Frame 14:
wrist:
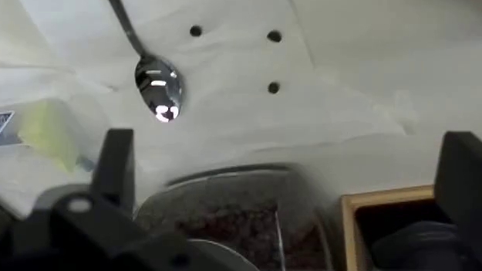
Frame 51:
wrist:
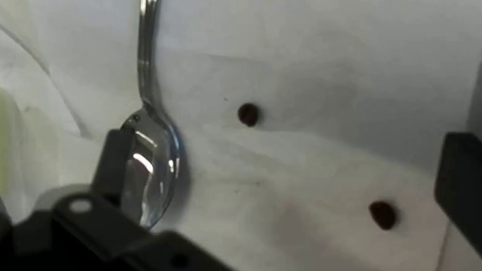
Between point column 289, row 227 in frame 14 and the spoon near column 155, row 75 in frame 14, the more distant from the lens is point column 289, row 227 in frame 14.
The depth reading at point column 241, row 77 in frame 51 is 20.3cm.
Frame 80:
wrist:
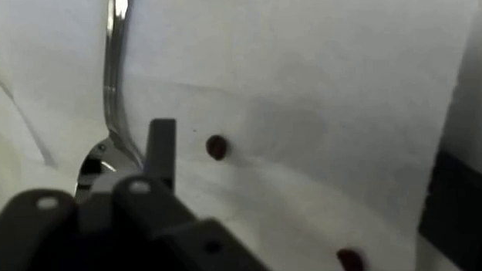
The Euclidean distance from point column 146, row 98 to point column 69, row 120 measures 4.5cm.
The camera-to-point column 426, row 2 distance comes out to 14.8cm.
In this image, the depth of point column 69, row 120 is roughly 22.9cm.
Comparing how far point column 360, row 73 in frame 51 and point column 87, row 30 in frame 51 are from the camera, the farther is point column 87, row 30 in frame 51.
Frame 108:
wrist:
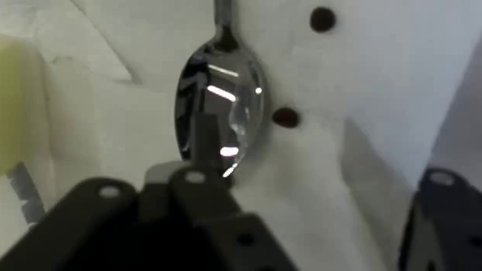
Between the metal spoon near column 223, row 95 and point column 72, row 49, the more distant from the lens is point column 72, row 49.
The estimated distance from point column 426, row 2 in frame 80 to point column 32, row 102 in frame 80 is 16.4cm.
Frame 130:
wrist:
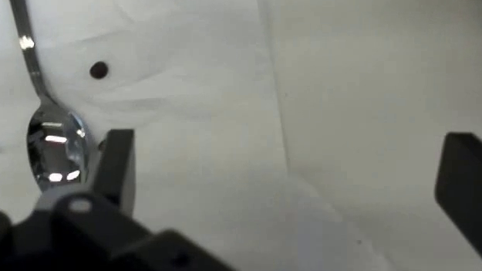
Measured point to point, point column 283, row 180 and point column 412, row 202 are 6.2cm apart.
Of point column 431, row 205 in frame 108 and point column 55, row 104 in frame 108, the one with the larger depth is point column 55, row 104 in frame 108.
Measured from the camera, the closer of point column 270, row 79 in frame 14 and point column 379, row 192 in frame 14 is point column 270, row 79 in frame 14.
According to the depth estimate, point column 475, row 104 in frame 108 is 18.5cm from the camera.
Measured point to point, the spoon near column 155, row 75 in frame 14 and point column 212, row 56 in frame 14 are 4.5cm apart.
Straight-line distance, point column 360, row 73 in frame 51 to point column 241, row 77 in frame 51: 4.4cm.
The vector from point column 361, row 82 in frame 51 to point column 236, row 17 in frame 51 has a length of 4.7cm.
